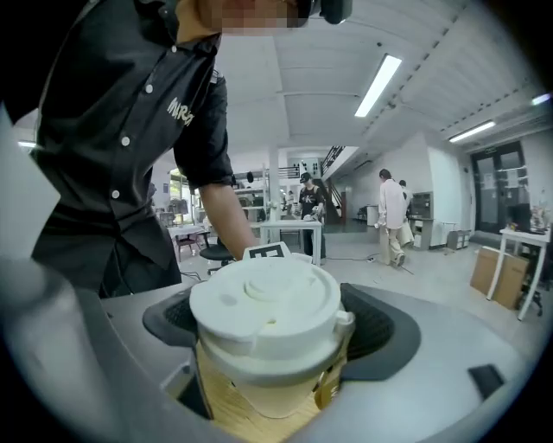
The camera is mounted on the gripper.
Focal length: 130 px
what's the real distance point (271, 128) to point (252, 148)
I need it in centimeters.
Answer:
It comes to 101.0 centimeters.
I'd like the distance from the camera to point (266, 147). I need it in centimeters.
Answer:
I'd say 364.3 centimeters.
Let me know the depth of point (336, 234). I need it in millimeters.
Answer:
Estimated at 3434 millimeters.
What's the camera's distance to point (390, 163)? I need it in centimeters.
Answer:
I'd say 318.3 centimeters.
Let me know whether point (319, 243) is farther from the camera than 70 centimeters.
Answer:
Yes
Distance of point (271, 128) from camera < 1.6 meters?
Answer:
No
